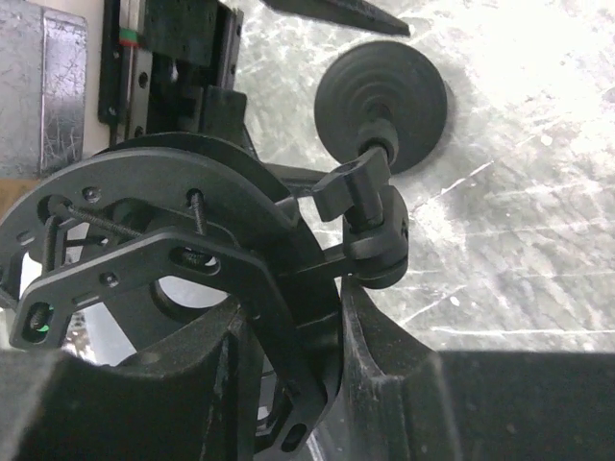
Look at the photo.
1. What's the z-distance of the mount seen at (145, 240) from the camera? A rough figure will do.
103 mm
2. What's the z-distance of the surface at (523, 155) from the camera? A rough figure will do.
312 mm
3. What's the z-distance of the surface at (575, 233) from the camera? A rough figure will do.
288 mm
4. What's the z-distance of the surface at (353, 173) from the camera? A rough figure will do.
109 mm
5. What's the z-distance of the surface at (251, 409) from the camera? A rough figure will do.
100 mm
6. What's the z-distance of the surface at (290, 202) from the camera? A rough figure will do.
115 mm
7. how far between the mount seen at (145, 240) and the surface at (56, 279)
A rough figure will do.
28 mm
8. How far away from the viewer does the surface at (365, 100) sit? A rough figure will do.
334 mm
